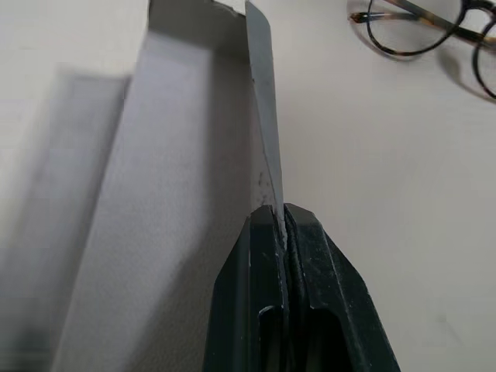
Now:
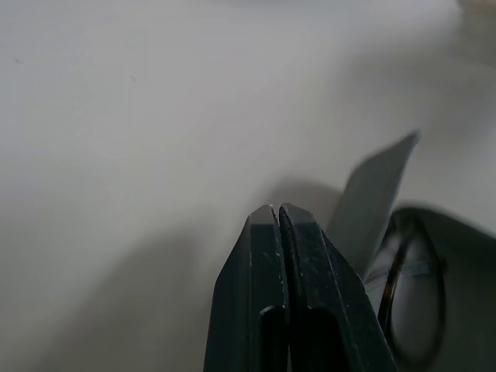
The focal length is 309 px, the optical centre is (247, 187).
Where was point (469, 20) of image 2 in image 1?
out of view
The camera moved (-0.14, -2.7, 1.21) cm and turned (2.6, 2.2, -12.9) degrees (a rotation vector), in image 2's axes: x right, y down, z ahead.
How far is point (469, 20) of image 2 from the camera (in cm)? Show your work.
Match in image 1: out of view, so can't triangulate
Estimated depth ≈ 23.7 cm
